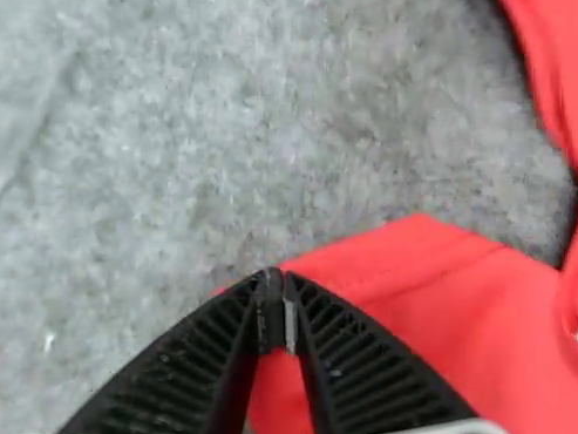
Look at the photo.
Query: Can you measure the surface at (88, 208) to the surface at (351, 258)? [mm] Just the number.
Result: 62
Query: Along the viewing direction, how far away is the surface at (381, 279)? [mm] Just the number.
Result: 130
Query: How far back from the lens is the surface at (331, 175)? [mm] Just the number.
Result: 132
